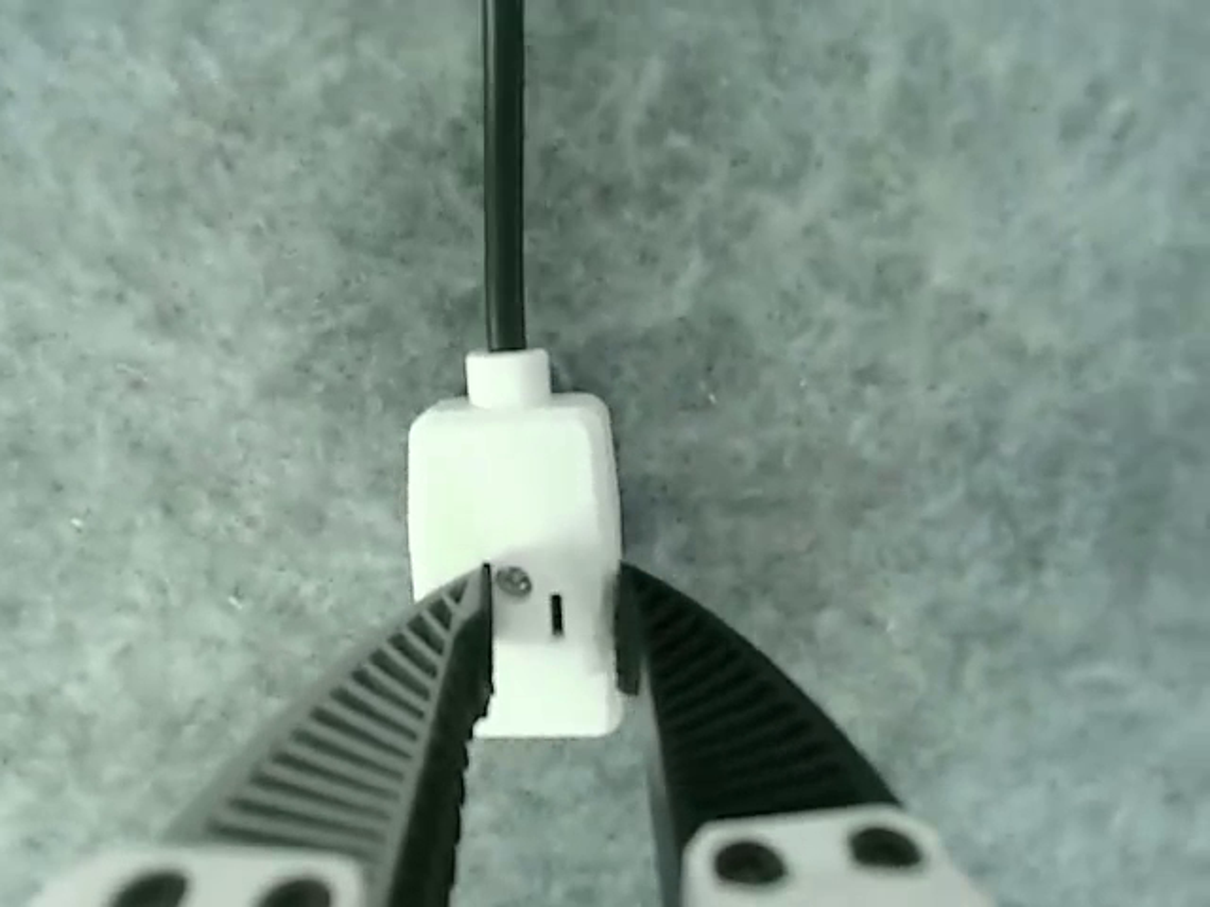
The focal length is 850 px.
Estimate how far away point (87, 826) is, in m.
0.141
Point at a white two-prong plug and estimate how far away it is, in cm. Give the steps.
Location: (511, 462)
Edge pixels: (514, 352), (514, 735)
Size in the image = 735 − 352 = 383 px
Actual size ≈ 5.3 cm
Depth = focal length × actual size ÷ size in the image = 850 × 5.3 ÷ 383 = 11.8 cm
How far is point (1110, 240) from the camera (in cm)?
11.6
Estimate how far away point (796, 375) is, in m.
0.120
